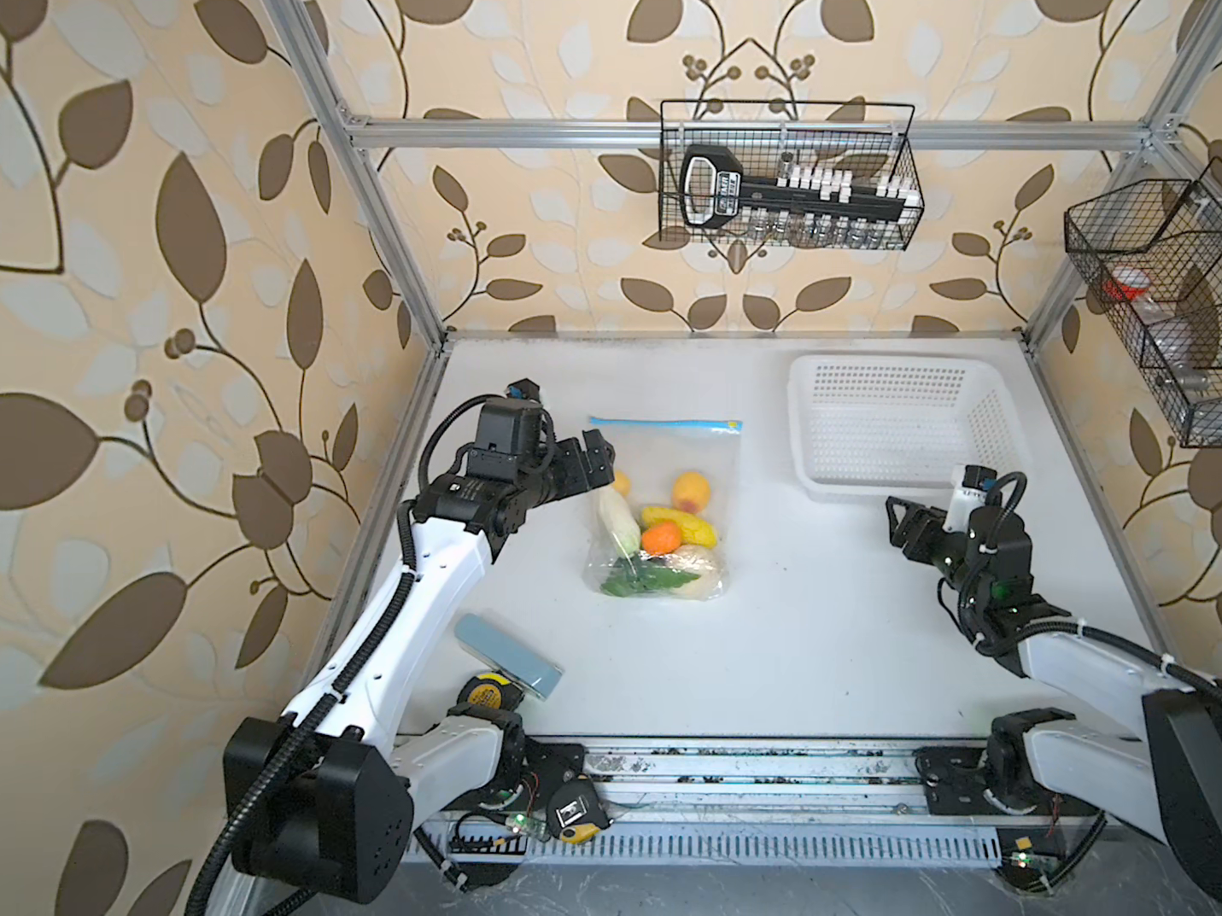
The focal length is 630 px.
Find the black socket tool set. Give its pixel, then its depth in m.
(716, 190), 0.856 m
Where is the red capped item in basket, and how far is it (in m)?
(1132, 282), 0.820 m
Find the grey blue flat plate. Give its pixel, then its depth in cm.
(500, 650), 85.4 cm
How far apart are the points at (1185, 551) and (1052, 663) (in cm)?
45.9
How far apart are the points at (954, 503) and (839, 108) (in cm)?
58.5
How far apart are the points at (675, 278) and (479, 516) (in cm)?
71.3
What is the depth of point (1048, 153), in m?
0.971
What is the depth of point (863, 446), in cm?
106.8
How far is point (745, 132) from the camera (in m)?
0.917
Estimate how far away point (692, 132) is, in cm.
91.4
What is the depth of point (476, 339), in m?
1.231
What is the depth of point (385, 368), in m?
1.076
